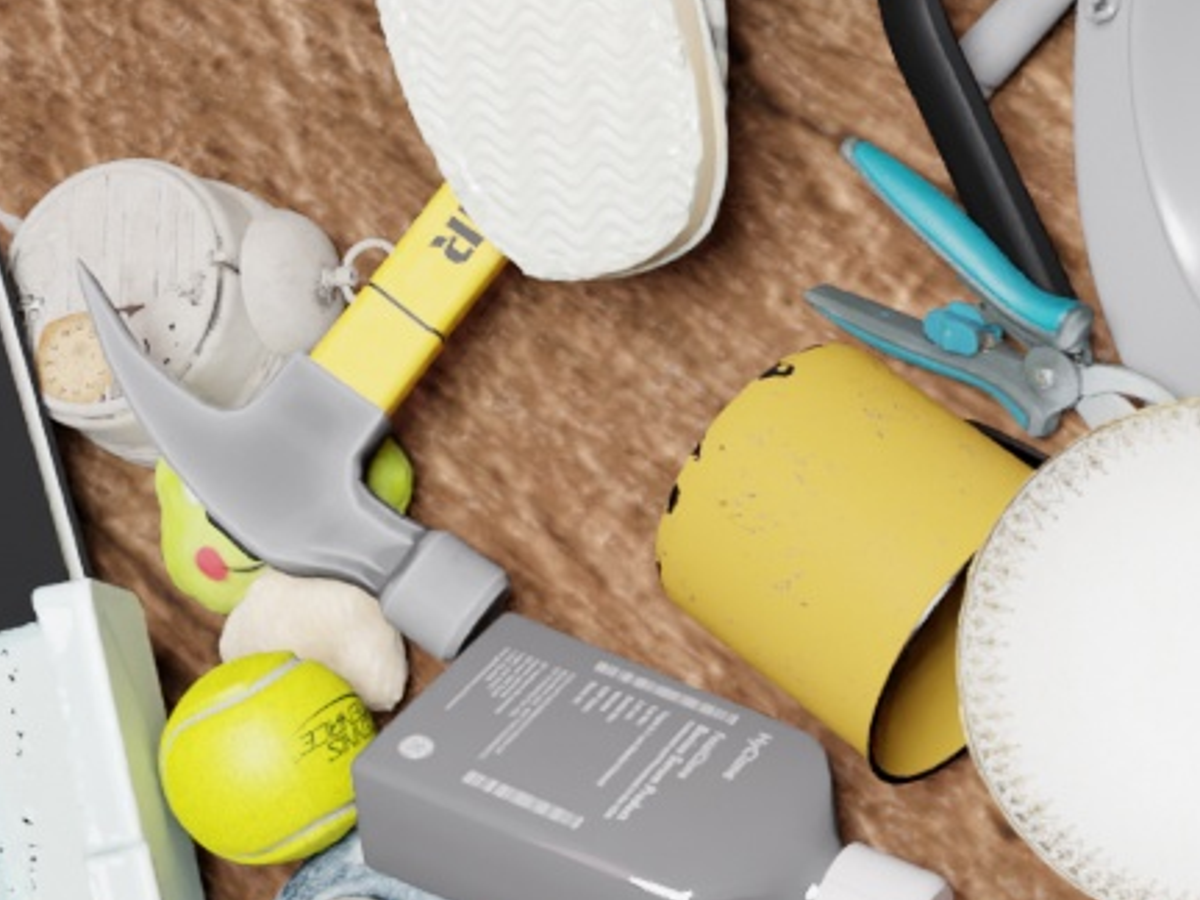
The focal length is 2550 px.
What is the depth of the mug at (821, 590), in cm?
76.0
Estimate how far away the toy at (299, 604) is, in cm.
84.5
